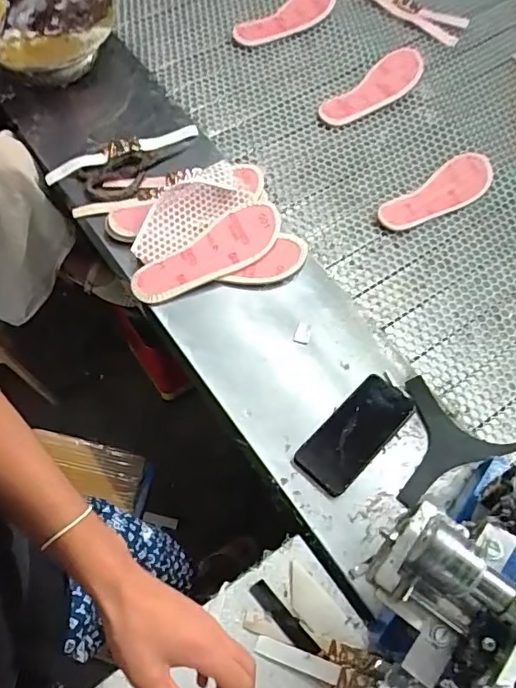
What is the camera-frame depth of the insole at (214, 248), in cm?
74.4
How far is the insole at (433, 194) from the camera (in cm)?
84.0
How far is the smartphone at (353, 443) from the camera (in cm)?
66.3
